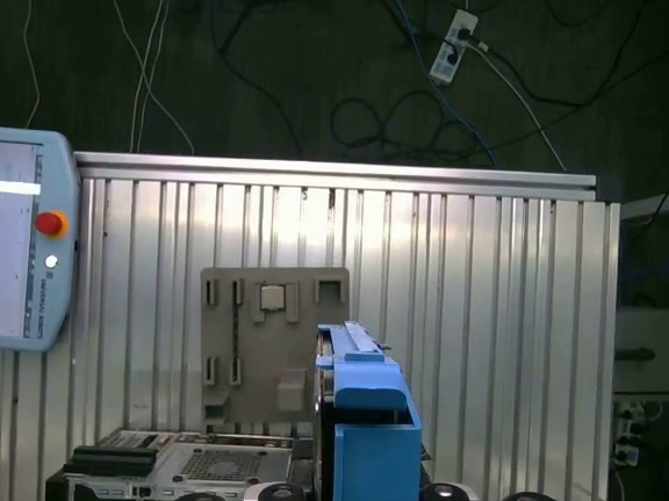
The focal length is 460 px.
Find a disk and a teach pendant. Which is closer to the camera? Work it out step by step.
Disk: at (368, 454), depth ~ 11.0 cm
Teach pendant: at (2, 244), depth ~ 61.3 cm
Comparison: 11.0 < 61.3
Closer: disk
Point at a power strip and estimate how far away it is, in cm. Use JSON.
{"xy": [458, 28], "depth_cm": 148.4}
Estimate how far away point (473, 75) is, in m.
1.50
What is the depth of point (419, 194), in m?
0.66
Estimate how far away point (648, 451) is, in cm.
151.1
